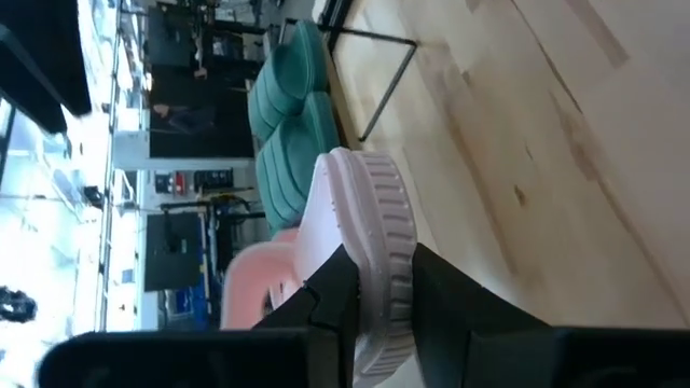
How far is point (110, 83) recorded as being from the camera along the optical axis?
411.1 centimetres

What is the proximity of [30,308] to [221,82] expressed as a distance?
9.979 feet

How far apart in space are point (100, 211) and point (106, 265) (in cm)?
62.7

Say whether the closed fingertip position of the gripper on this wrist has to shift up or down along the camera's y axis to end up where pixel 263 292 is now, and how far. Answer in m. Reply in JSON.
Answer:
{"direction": "down", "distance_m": 0.035}

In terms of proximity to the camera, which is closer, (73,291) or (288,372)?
(288,372)

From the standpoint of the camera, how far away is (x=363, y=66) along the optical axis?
1.996 ft

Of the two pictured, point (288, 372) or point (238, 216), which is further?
point (238, 216)

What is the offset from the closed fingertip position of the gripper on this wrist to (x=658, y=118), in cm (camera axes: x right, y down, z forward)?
(19.6, -7.2, 12.0)

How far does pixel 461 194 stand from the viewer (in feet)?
1.321

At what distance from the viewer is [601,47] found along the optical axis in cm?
25.9

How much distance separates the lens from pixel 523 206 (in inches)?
12.88

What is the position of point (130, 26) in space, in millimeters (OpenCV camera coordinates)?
(-2507, -1971, 3984)

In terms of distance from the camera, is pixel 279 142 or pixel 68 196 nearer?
pixel 279 142

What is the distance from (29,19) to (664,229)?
0.427 meters

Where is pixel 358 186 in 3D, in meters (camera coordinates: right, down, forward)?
(0.003, -0.003, 0.104)

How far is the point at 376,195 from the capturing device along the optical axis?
0.103m

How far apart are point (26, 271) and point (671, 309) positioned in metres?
4.820

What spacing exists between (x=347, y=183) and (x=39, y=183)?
489.8 cm

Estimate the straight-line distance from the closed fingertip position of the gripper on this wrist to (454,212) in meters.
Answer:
0.328

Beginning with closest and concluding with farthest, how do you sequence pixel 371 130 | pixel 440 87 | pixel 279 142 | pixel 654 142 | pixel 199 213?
pixel 654 142 → pixel 279 142 → pixel 440 87 → pixel 371 130 → pixel 199 213

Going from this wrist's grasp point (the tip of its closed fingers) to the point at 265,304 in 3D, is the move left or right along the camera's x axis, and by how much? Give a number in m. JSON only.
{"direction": "left", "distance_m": 0.056}

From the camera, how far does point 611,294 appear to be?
26.0cm

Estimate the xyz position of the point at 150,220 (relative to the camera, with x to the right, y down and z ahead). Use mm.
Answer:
(-1664, 196, 2917)

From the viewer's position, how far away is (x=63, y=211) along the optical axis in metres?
3.821

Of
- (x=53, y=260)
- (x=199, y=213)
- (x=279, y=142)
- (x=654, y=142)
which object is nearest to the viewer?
(x=654, y=142)

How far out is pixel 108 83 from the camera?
4.110 m

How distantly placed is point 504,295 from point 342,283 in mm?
330
